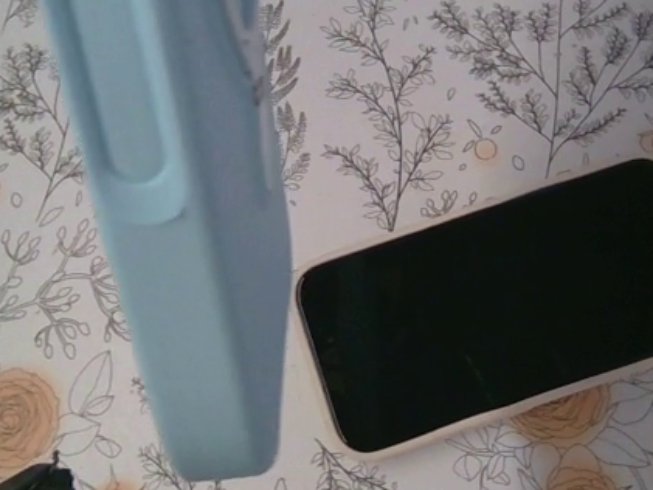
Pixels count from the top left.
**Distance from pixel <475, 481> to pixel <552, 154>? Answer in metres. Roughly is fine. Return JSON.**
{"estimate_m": 0.13}

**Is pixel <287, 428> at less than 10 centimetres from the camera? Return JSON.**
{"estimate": false}

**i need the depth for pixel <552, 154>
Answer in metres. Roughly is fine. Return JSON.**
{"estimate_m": 0.26}

